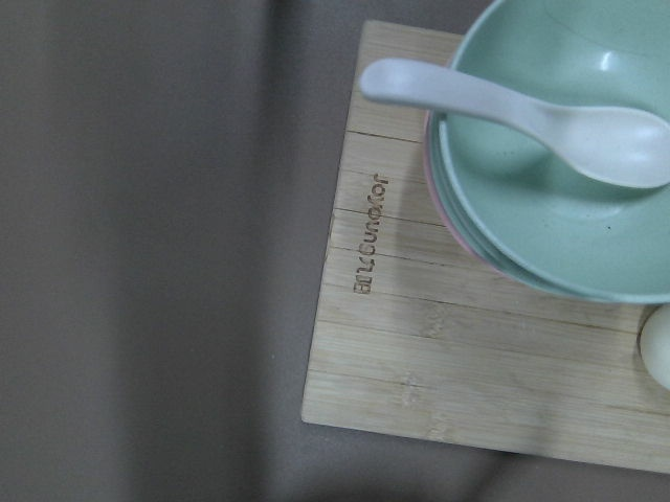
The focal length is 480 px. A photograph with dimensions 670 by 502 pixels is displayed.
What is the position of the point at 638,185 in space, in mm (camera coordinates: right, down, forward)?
(131, -28, 210)

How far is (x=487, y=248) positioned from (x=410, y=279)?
0.097 meters

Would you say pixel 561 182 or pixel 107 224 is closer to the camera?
pixel 561 182

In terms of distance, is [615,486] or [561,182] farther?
[615,486]

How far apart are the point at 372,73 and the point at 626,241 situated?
0.433 feet

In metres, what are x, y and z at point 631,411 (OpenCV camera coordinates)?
(0.182, 0.100, 0.298)

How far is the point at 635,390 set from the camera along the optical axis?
29.6 centimetres

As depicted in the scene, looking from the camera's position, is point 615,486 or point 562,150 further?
point 615,486

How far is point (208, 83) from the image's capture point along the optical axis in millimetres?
292

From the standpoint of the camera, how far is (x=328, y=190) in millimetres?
299

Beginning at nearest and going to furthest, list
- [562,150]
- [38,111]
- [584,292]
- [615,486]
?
[584,292]
[562,150]
[38,111]
[615,486]

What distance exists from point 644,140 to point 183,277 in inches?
10.06

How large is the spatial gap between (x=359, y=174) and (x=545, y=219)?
0.106 m

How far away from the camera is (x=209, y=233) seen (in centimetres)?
29.9

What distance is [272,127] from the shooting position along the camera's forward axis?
0.967 feet

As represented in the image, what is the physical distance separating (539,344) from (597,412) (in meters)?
0.058

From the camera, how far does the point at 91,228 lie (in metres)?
0.298

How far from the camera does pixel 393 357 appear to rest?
29.2 cm

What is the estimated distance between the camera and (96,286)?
30.1 centimetres

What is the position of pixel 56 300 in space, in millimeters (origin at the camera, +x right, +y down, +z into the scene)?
(-174, 32, 301)

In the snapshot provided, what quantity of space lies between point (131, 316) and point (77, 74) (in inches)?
5.90

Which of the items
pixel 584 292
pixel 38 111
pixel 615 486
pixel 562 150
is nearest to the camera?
pixel 584 292

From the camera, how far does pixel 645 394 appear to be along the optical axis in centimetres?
29.7
